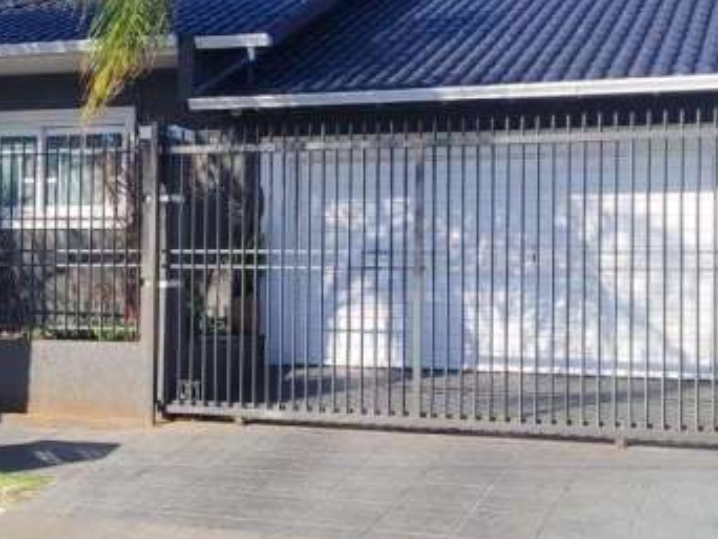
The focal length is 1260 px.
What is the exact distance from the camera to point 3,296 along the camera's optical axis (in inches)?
452

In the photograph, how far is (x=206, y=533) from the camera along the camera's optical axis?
7785mm

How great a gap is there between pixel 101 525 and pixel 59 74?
7.77 metres

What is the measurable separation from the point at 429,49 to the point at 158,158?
4.46 meters

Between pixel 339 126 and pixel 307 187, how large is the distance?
1.29 m

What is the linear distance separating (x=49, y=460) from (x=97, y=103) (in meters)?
3.08

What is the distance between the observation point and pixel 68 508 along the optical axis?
27.2ft

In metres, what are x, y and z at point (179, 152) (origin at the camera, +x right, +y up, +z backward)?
(-1.53, 1.00, -10.67)

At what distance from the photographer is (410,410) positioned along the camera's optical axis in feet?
33.7

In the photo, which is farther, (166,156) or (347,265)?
(347,265)

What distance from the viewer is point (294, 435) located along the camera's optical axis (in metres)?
10.1

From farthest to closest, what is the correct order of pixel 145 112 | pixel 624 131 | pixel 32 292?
pixel 145 112 → pixel 32 292 → pixel 624 131

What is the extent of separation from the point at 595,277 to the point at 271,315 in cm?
319

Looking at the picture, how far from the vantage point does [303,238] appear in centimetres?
1274

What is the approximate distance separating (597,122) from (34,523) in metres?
6.79

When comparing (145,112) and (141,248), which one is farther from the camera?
(145,112)

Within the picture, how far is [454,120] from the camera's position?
507 inches

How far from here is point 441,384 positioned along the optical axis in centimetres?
1167

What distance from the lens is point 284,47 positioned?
1464cm

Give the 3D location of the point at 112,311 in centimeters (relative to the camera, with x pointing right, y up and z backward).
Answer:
(-221, -38, -1115)

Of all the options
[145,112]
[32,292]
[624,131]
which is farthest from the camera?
[145,112]

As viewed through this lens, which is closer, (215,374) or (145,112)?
(215,374)

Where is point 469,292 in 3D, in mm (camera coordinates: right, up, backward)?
(1105, -233, -12849)
